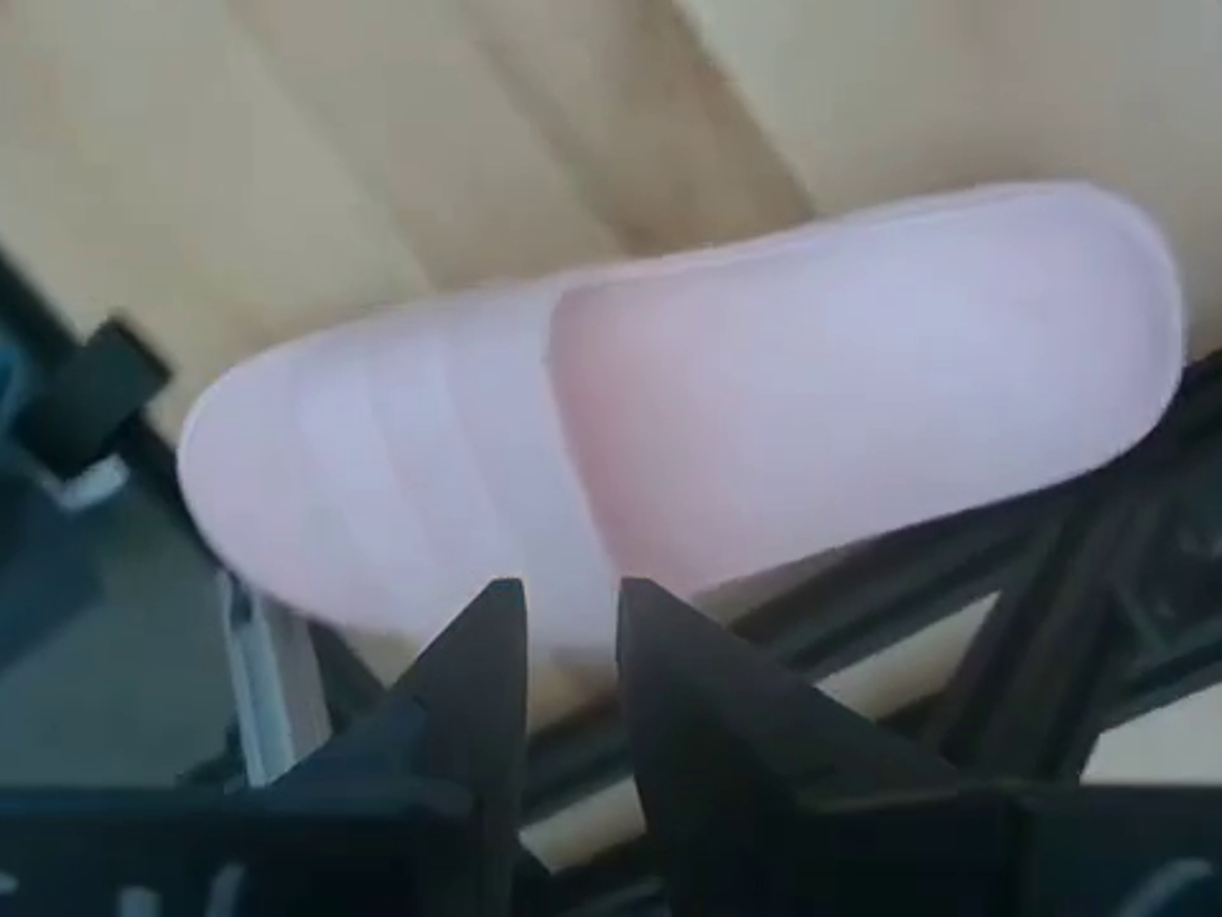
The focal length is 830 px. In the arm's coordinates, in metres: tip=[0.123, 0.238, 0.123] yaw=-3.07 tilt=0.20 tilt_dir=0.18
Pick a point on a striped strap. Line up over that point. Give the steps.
Striped strap: pixel (355, 472)
Spot straight below the gripper: (630, 380)
Offset right in the image: about -0.068 m
Offset up in the image: about -0.024 m
Image right, in the arm's axes = (cos(yaw), sin(yaw)) = (cos(-3.07), sin(-3.07)) = (-0.997, -0.072)
Image up, in the arm's axes = (-sin(yaw), cos(yaw)) = (0.072, -0.997)
Move = offset right * image right + offset up * image up = -0.068 * (-0.997, -0.072) + (-0.024) * (0.072, -0.997) = (0.066, 0.029) m
Goal = tip + move = (0.123, 0.238) + (0.066, 0.029) = (0.189, 0.267) m
Length of the move = sqrt(0.066^2 + 0.029^2) = 0.072 m
Already lined up (within 0.02 m)? 0.072 >= 0.02, so no
